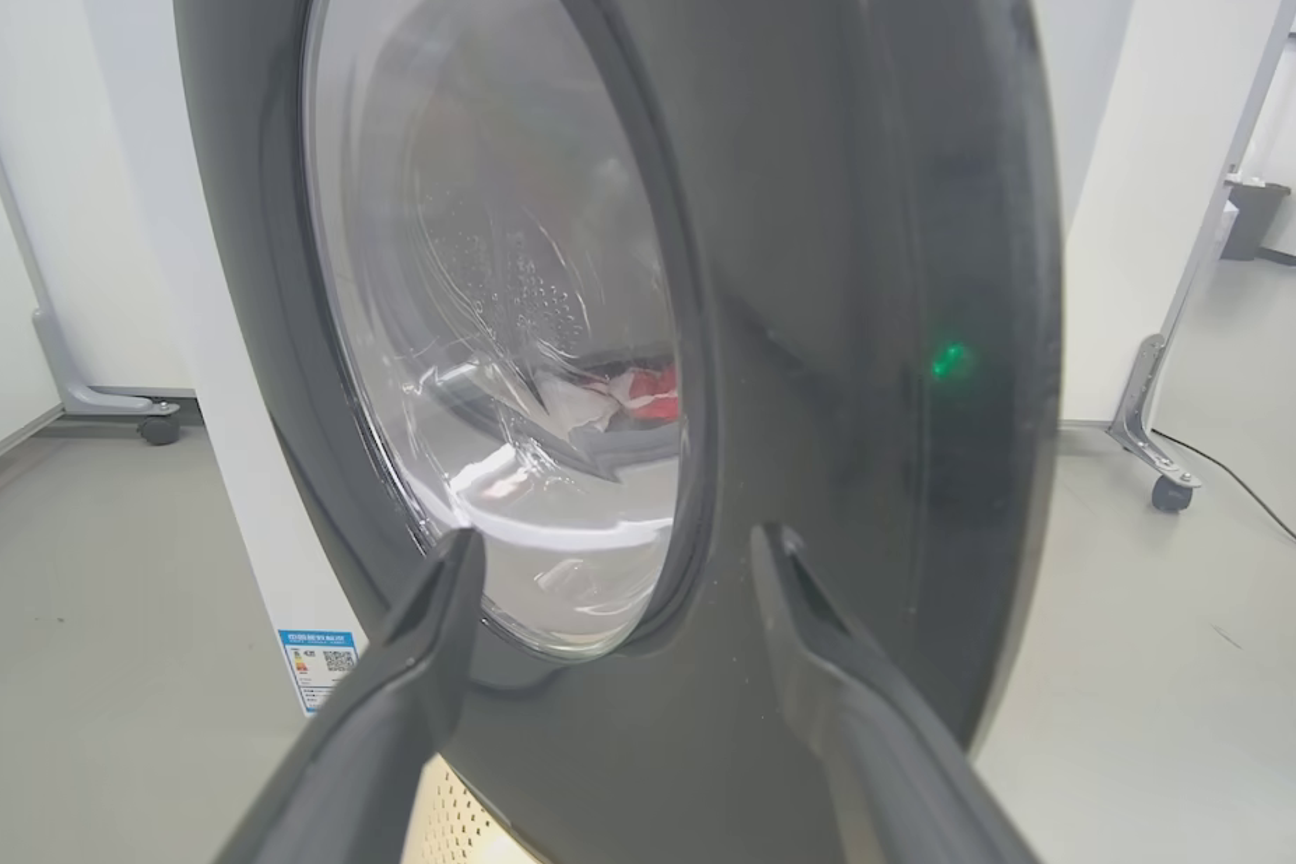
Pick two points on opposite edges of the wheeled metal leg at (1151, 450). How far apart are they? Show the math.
Real size ≈ 23.4 cm
Opposite edges: (1132, 365), (1166, 511)
Size in the image = sqrt((1166 - 1132)^2 + (511 - 365)^2) = 150 px
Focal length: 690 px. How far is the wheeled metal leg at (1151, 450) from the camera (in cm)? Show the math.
Distance from the camera = focal length * real size / size in the image = 690 * 23.4 / 150 = 107.6 cm
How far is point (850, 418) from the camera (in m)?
0.114
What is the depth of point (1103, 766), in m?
0.625
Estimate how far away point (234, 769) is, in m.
0.612
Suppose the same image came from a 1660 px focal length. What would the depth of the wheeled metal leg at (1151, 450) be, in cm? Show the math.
Distance from the camera = focal length * real size / size in the image = 1660 * 23.4 / 150 = 259.0 cm
